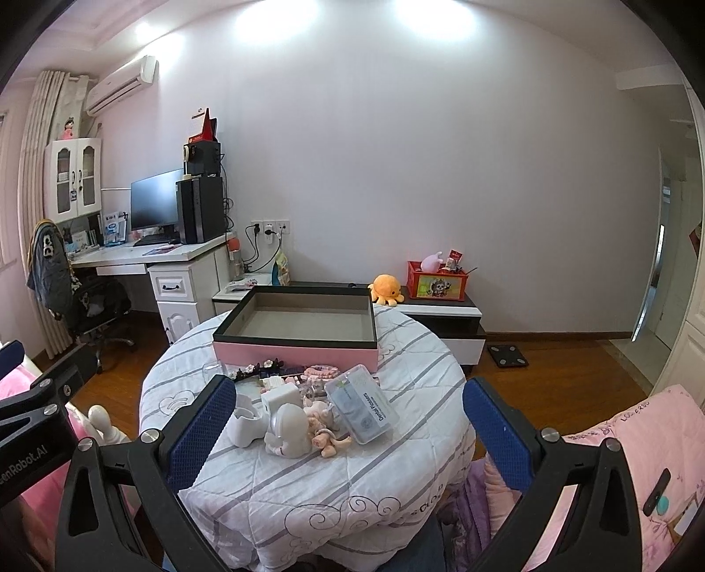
1. Determine the distance from the point at [316, 331] to the point at [253, 152].
1: 1.38 m
2: 2.48 m
1
2. Determine the distance from the point at [390, 225] to the point at [479, 220].
1: 0.28 m
2: 1.15 m
3: 0.14 m
4: 0.57 m
4
3. Determine the distance from the point at [402, 259] to the point at [559, 299].
1: 5.74 m
2: 0.64 m
3: 1.33 m
4: 2.76 m
3
4. what depth is the point at [479, 220] at
1: 1.49 m
2: 0.76 m
3: 0.38 m
1
5. distance from camera to the point at [402, 259]?
1: 2.38 m
2: 1.62 m
2
6. Quick one: how much further out is the point at [253, 152] than the point at [316, 331]?
1: 0.85 m
2: 1.49 m
1
7. I want to know how far the point at [559, 299] is from the camera.
1: 1.64 m
2: 0.42 m
3: 0.66 m
4: 1.04 m
1
8. From this vantage point, how far off is the point at [439, 331]?
1: 1.39 m
2: 0.77 m
3: 2.50 m
1
